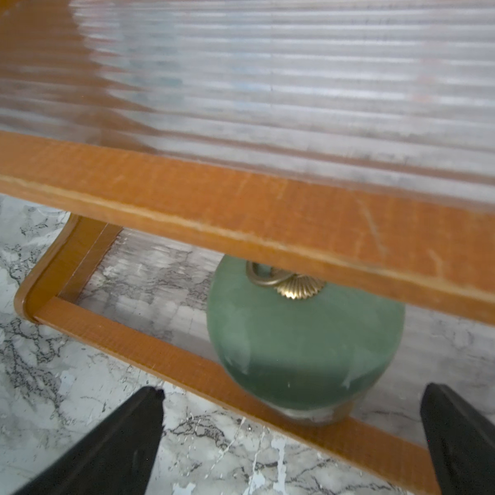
> What's the fingertip-to-target distance if the target is the single green tea canister at x=303, y=338? No need to be exact. Reply in plain English.
Distance from the fingertips to the single green tea canister at x=303, y=338: 21 millimeters.
